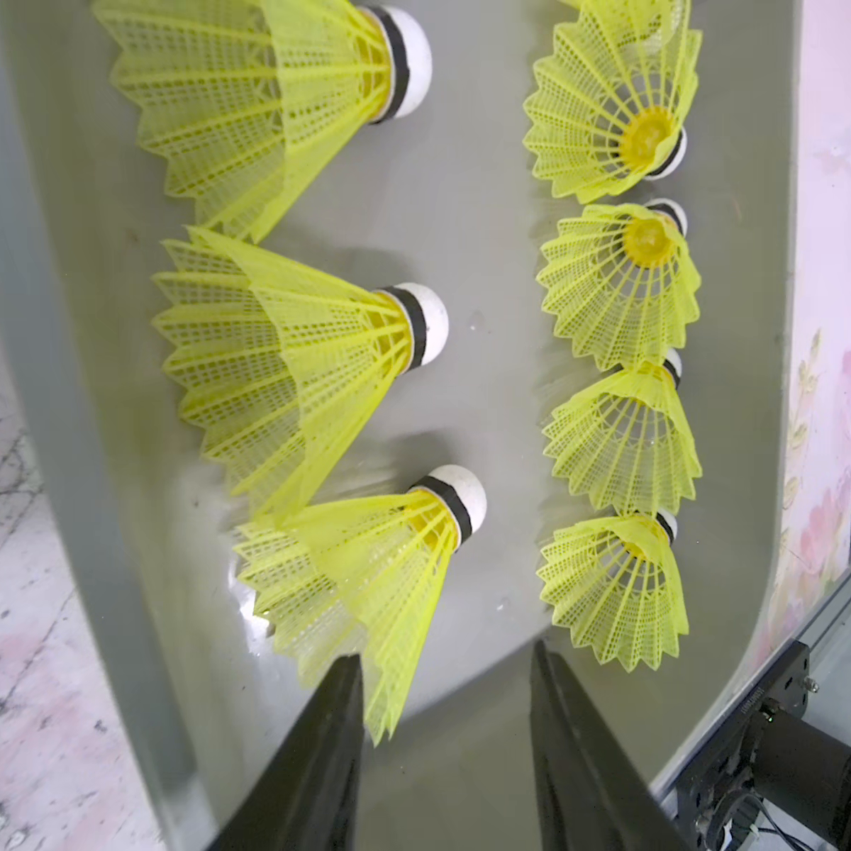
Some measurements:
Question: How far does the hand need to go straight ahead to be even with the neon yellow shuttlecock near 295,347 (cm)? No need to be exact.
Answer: approximately 3 cm

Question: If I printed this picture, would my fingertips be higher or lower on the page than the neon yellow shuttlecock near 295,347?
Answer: lower

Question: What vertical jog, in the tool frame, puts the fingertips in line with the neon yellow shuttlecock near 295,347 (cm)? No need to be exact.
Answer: up: 6 cm

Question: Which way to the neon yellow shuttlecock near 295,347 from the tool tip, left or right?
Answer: left

